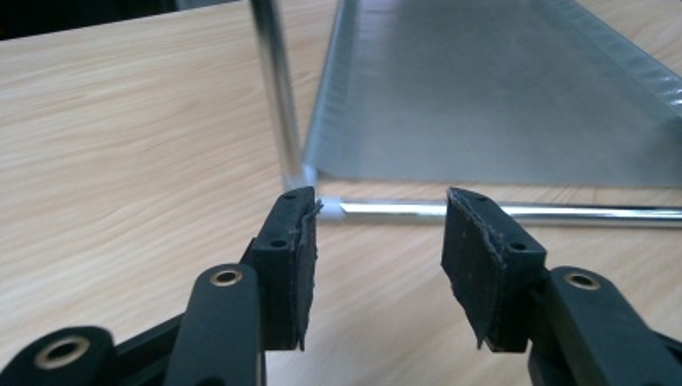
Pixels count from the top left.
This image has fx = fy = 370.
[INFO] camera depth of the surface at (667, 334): 13.7 cm.
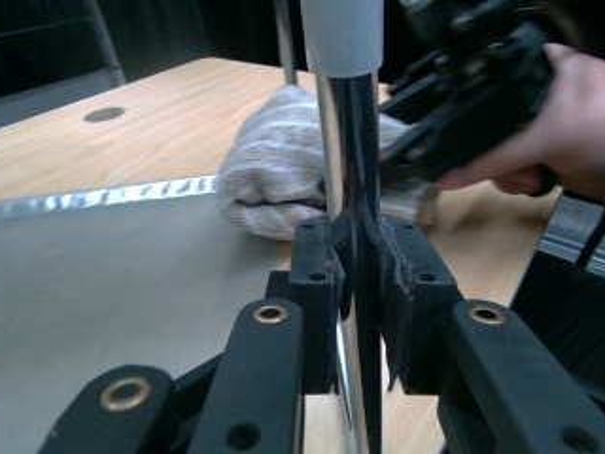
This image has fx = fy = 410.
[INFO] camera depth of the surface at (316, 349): 8.0 cm.
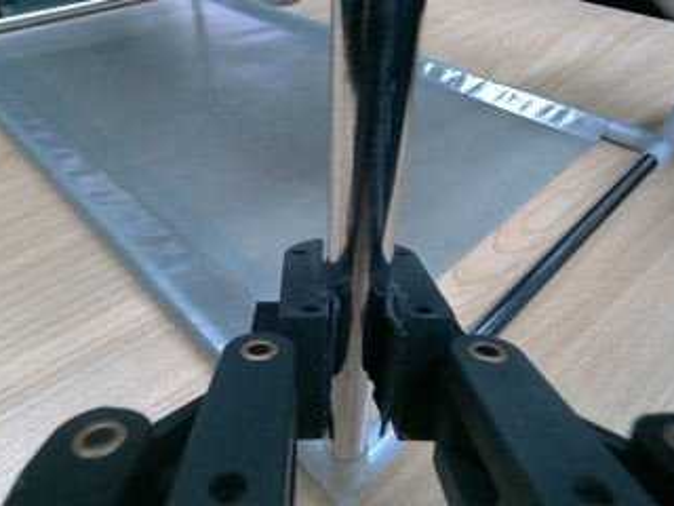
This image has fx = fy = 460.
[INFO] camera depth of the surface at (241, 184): 24.2 cm.
